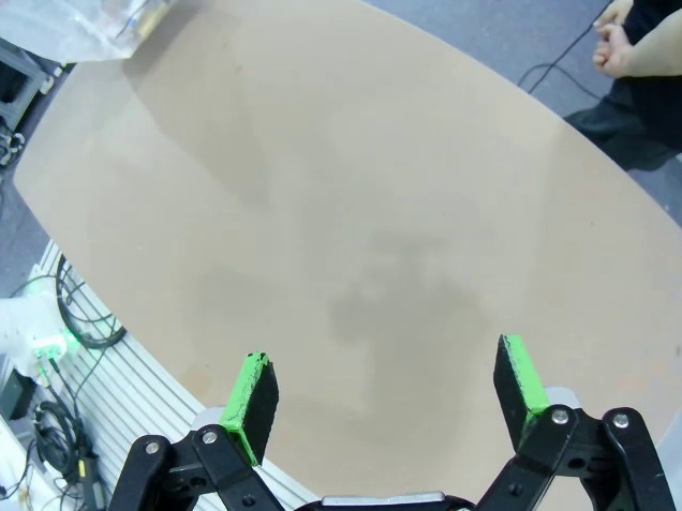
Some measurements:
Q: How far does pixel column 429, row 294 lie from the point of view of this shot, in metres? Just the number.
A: 0.452
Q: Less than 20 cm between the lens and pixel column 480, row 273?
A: nope
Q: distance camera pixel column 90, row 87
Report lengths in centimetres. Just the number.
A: 55.6
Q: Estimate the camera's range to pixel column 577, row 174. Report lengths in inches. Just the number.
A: 17.2
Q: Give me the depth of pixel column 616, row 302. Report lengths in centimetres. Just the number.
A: 41.6
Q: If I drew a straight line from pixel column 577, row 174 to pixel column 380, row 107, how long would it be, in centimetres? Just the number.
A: 27.5
